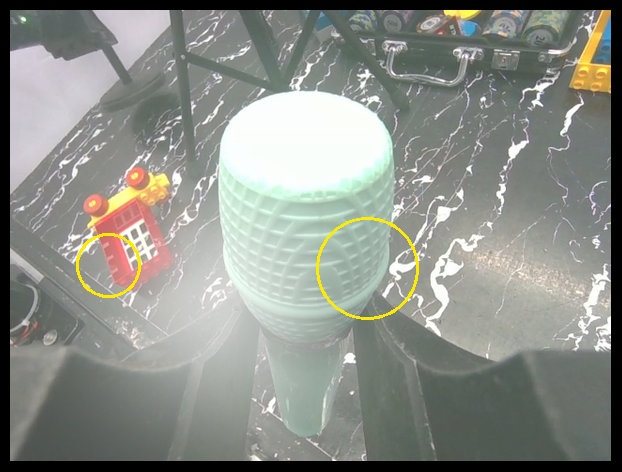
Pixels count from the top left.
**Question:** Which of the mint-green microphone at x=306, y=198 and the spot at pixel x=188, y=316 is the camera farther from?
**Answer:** The spot at pixel x=188, y=316

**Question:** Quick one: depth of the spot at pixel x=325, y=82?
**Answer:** Approx. 535 millimetres

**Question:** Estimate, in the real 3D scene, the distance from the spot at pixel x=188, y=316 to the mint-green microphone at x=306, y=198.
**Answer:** Approx. 386 millimetres

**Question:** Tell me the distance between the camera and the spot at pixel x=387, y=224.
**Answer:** Approx. 84 millimetres

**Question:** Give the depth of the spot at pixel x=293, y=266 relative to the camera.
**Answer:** Approx. 77 millimetres

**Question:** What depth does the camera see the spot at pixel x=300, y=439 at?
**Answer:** Approx. 323 millimetres

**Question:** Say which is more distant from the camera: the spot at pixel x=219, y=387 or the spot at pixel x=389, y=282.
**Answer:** The spot at pixel x=389, y=282

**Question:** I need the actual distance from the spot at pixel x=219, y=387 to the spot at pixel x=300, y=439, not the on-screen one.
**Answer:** Approx. 289 millimetres

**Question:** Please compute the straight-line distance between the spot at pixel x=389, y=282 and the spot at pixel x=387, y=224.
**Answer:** Approx. 291 millimetres

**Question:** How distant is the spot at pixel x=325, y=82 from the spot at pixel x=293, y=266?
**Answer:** Approx. 514 millimetres

